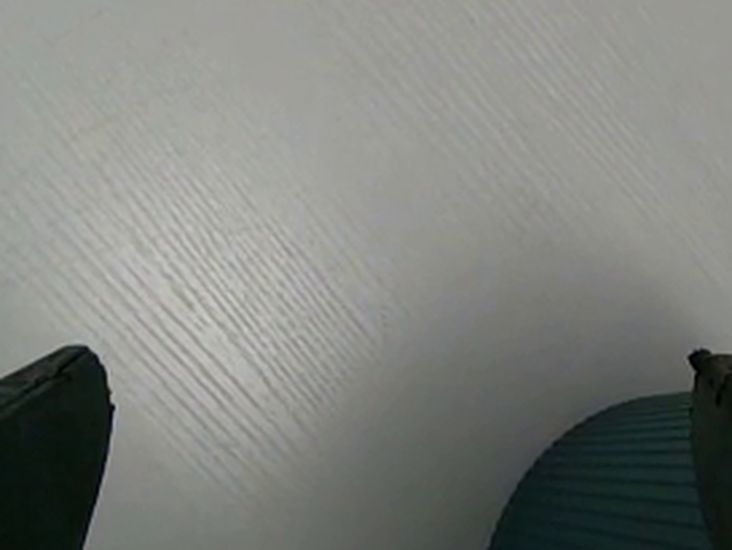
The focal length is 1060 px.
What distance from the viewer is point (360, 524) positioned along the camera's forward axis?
36.2cm

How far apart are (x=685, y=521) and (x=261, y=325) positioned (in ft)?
0.513

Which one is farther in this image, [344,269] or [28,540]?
[344,269]

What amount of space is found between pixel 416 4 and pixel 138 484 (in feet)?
0.644

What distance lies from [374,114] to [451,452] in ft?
0.407

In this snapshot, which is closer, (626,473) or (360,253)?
(626,473)

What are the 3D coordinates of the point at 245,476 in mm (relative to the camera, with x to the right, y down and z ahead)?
(-39, 66, 352)

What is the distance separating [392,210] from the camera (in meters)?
0.378

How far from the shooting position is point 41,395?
12.7 centimetres

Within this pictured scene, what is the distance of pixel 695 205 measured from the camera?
1.369 ft

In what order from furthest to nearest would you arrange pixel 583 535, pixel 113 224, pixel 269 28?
pixel 269 28, pixel 113 224, pixel 583 535

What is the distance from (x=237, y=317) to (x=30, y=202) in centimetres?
7.5

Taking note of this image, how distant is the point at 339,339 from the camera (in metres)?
0.367

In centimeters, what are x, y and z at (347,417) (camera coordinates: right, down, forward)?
(-0.6, 4.9, 36.5)

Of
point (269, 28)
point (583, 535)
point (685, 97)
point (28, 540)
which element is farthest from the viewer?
point (685, 97)

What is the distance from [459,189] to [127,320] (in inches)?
5.01

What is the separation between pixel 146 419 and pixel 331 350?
6.6 cm

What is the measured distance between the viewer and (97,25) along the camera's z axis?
0.354 meters

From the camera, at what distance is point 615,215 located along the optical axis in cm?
40.6

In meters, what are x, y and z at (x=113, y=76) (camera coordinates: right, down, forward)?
(-0.083, -0.066, 0.353)

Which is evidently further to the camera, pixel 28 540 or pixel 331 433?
pixel 331 433

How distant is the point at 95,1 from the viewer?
354 mm

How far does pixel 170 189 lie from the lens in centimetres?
35.5
